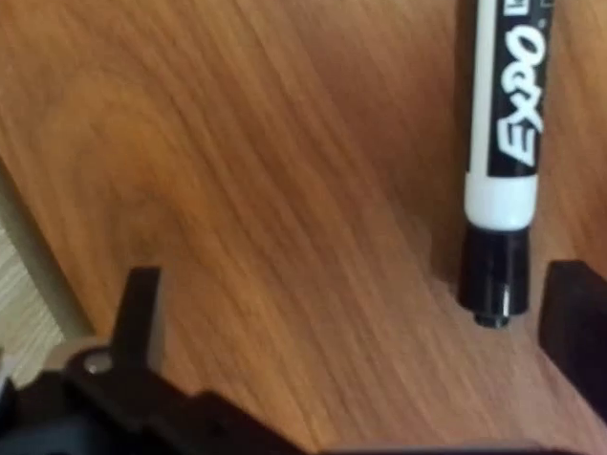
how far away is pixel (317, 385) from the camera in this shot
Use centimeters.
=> 21.6 centimeters
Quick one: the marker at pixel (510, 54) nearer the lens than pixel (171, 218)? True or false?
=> true
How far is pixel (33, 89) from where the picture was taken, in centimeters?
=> 19.2 centimeters
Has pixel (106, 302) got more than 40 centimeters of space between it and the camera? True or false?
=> false
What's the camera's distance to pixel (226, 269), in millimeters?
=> 206 millimeters
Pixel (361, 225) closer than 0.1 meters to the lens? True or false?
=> false
